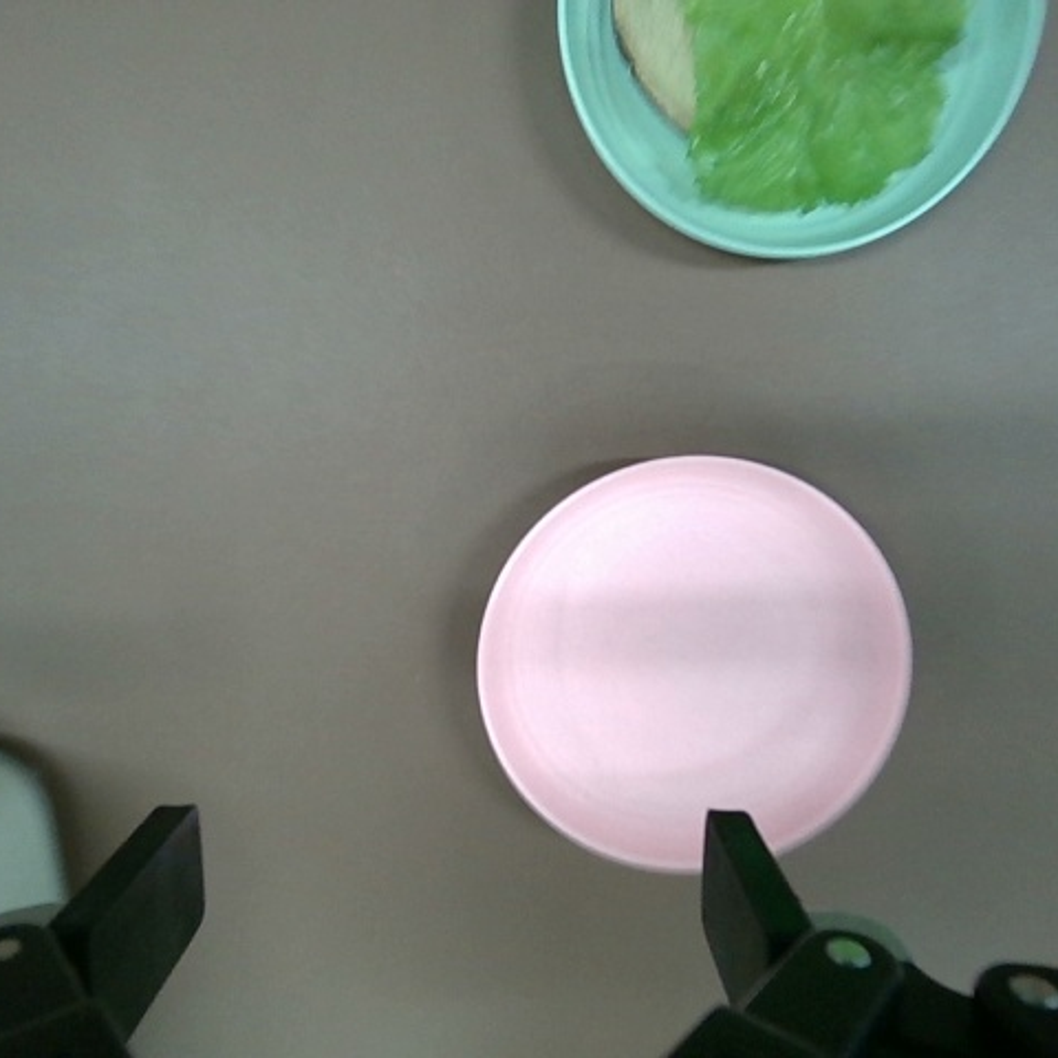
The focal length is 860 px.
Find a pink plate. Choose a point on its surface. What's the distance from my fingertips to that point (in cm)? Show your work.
Where the fingertips would meet: pixel (451, 861), depth: about 16.4 cm
Pink plate: pixel (697, 633), depth: about 42.2 cm
Ahead = object depth - fingertip depth = 42.2 - 16.4 = 25.8 cm
Right of the fingertips: about 10.5 cm
Down from the fingertips: about -1.5 cm
Straight-line distance = sqrt(ahead^2 + right^2 + down^2) = sqrt(25.8^2 + 10.5^2 + (-1.5)^2) = 27.9 cm
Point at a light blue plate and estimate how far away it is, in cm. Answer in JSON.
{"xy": [642, 148], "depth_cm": 37.3}
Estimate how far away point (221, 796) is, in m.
0.44
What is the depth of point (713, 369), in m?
0.40
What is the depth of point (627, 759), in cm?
42.8
